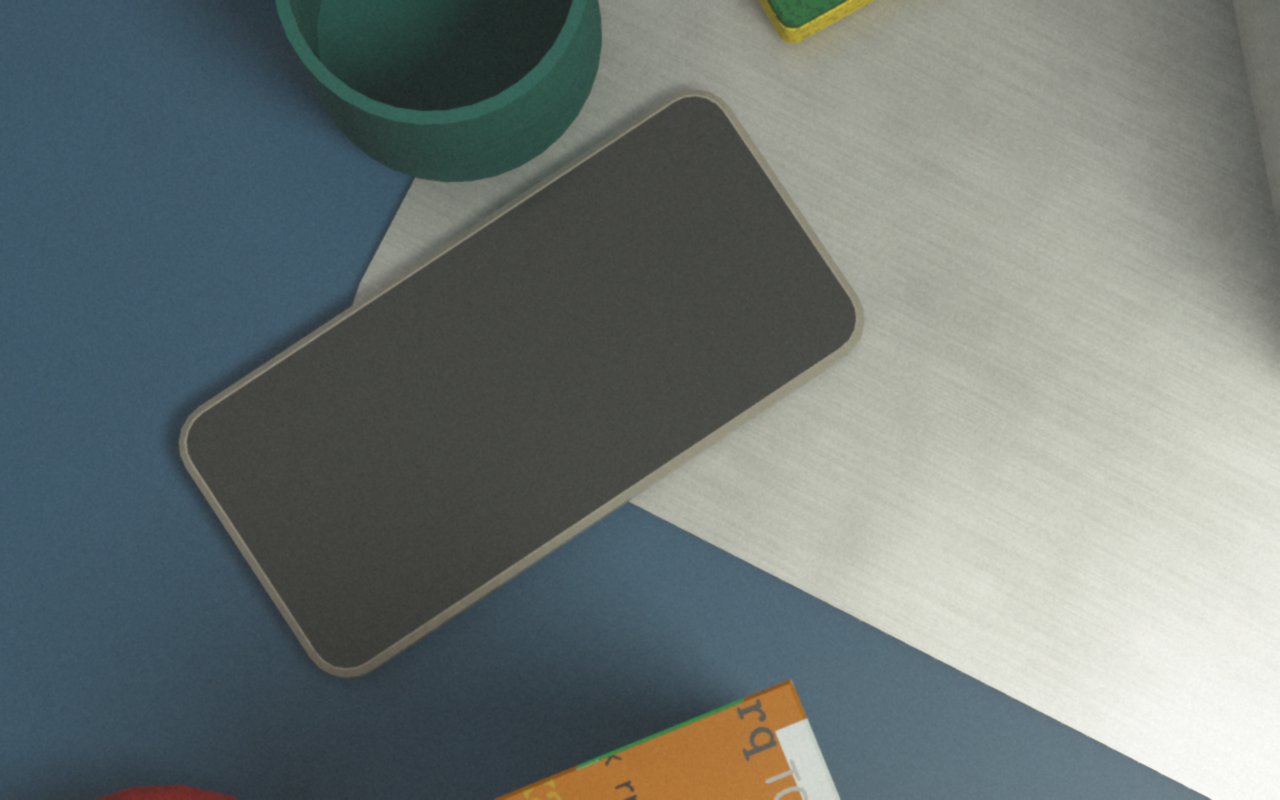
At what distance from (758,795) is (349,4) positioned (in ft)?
0.951

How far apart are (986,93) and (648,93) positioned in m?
0.080

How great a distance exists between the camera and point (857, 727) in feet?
3.454

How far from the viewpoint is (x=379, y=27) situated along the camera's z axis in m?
1.068

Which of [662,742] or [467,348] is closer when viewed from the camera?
[662,742]

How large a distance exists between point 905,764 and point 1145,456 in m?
0.092

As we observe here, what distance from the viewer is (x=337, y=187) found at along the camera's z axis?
1070 millimetres

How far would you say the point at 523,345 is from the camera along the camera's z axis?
3.457 ft

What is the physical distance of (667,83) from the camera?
1.068 metres

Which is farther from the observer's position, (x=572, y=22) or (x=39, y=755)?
(x=39, y=755)

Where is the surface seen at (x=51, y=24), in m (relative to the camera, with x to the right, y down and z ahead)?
(-0.141, -0.090, 1.077)

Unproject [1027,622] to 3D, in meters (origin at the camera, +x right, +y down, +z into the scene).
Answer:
(0.091, 0.052, 1.052)

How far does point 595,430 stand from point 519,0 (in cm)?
10.5

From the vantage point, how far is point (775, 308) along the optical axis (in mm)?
1053

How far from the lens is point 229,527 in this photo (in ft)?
3.449

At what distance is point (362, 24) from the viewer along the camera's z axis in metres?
1.068
